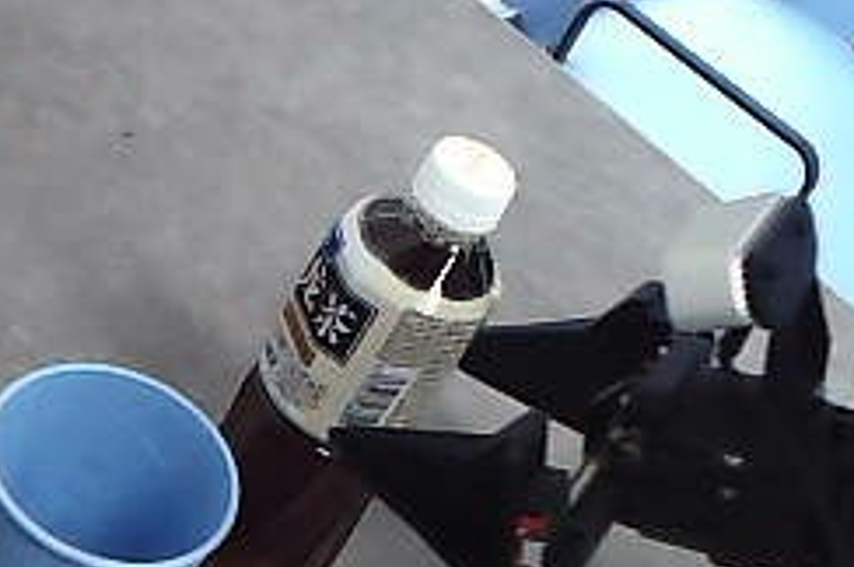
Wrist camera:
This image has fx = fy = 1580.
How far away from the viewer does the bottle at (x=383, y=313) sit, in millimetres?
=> Roughly 536 mm.
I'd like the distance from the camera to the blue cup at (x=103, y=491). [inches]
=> Roughly 21.8 in from the viewpoint.
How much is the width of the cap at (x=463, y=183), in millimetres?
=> Probably around 31 mm.
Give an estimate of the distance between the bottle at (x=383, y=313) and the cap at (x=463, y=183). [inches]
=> I'd say 2.0 in.
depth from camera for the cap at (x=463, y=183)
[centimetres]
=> Estimated at 52.3 cm.
